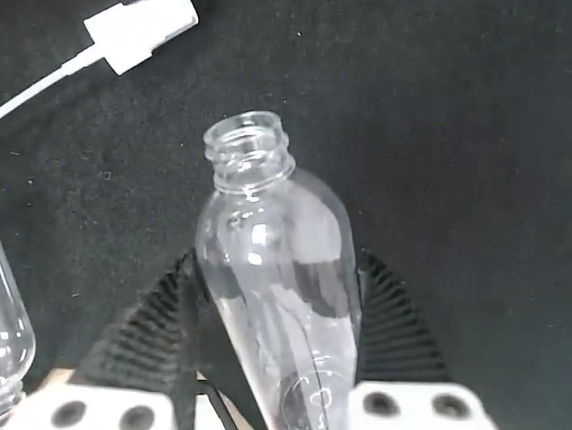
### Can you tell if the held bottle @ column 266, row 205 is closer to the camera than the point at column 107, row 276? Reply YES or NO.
YES.

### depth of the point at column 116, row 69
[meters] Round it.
0.17 meters, roughly.

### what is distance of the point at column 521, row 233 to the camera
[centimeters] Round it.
Looks like 22 centimeters.

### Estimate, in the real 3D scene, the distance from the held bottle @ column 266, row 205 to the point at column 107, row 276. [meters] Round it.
Just about 0.11 meters.

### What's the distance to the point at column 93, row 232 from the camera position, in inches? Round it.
The camera is 8 inches from the point at column 93, row 232.

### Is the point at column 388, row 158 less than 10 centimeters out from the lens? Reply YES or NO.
NO.

